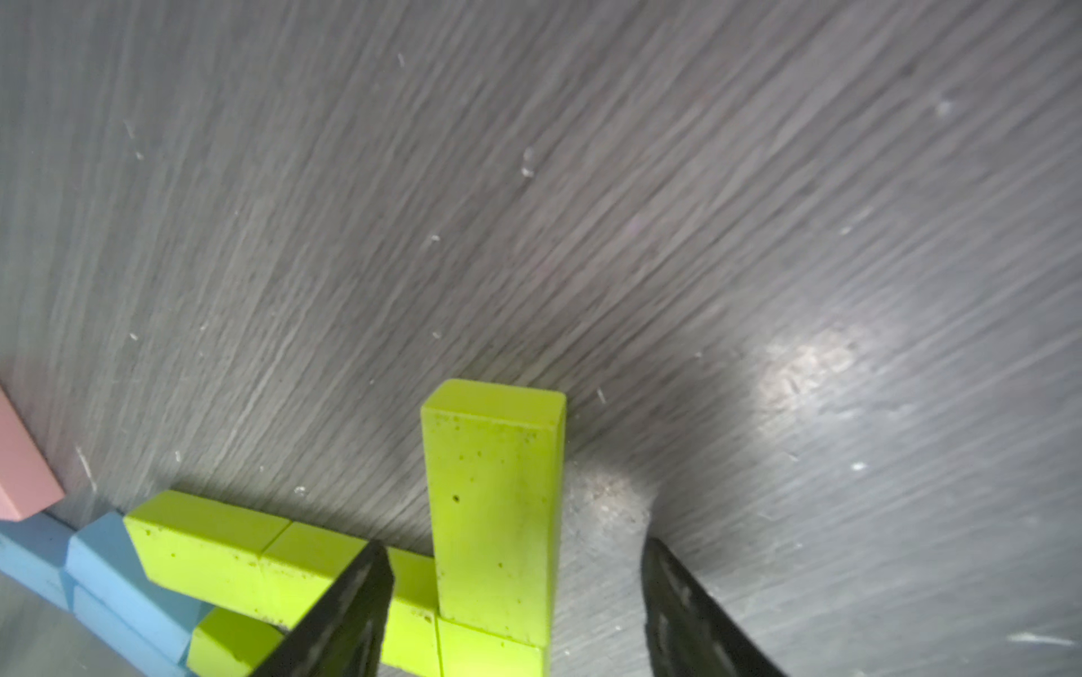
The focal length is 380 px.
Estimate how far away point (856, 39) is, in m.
0.055
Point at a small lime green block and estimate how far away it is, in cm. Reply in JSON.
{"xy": [200, 541], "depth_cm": 12.5}
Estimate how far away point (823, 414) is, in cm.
7.3
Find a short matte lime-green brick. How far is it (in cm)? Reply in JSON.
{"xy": [493, 429], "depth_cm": 7.5}
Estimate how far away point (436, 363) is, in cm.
9.3
